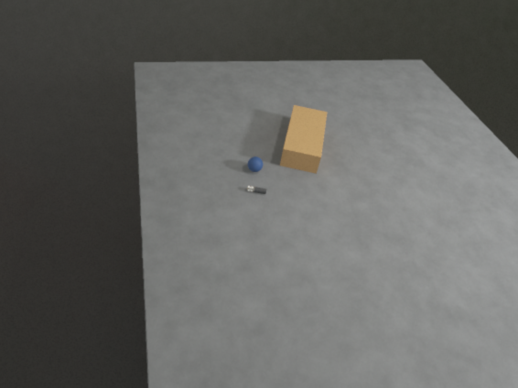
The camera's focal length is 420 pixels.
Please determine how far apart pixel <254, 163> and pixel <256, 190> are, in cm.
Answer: 8.2
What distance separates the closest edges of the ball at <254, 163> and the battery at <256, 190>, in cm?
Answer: 5.5
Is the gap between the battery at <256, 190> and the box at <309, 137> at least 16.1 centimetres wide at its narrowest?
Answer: nope
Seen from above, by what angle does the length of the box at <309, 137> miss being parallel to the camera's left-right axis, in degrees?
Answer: 79
